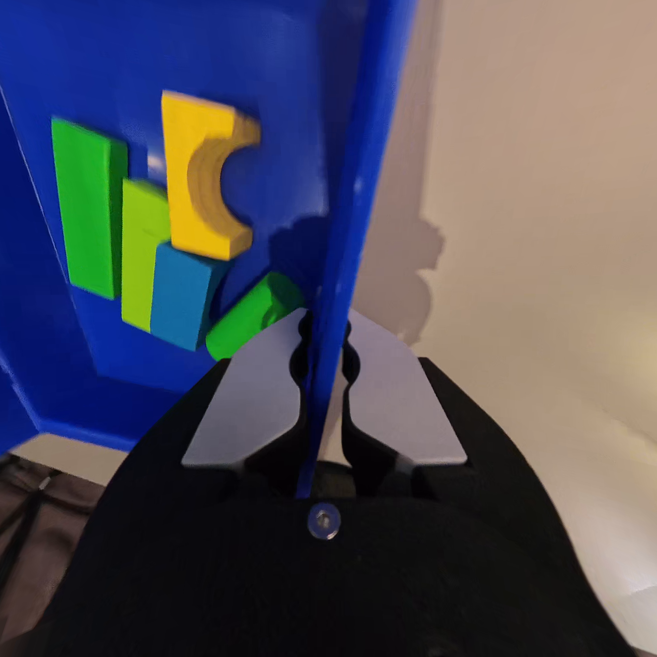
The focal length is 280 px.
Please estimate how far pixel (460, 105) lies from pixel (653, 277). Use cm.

13.3 centimeters

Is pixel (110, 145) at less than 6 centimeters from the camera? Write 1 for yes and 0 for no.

0

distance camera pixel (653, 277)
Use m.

0.143 meters

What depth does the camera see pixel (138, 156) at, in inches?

5.8 inches

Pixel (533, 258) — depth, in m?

0.147 meters

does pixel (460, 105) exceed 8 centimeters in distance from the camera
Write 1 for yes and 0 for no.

1

